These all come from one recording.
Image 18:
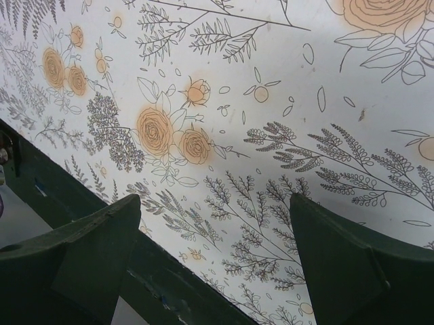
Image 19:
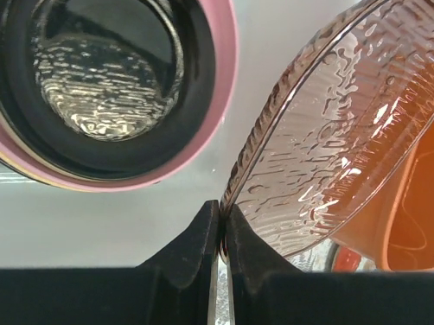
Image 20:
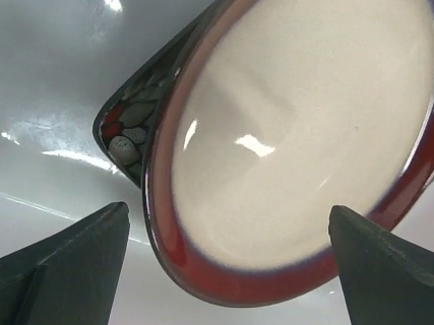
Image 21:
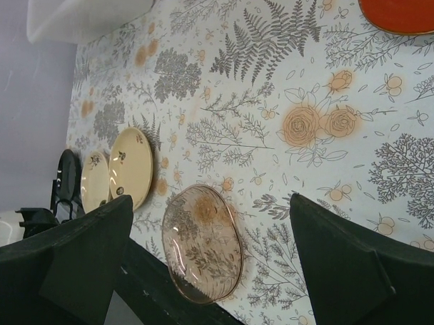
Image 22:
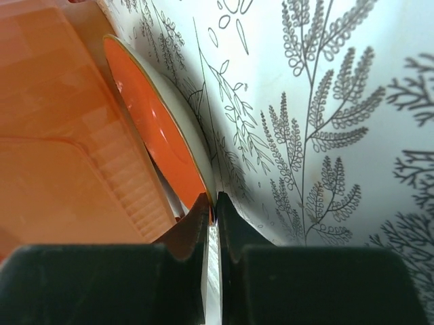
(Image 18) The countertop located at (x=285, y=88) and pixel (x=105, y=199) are 223 millimetres apart.
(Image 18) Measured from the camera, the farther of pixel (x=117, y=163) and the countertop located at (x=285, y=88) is pixel (x=117, y=163).
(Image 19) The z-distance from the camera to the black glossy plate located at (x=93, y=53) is 214 millimetres.
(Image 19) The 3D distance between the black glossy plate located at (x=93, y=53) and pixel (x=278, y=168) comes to 143 millimetres.
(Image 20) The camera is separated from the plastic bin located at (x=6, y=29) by 152 millimetres.
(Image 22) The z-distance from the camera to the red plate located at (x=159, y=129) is 184 millimetres.
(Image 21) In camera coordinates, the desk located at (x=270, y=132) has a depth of 312 millimetres.
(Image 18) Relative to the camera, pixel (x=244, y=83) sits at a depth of 162 millimetres.
